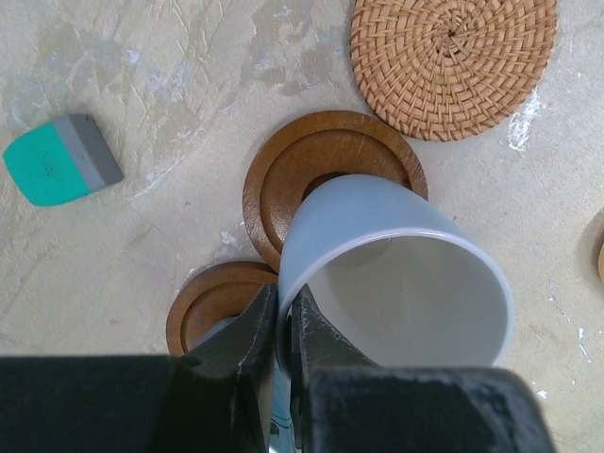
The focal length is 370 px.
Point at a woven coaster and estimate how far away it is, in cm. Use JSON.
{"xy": [445, 68], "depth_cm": 19.7}
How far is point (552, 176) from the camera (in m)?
0.218
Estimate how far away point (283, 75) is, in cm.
20.6
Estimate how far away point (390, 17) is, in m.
0.190
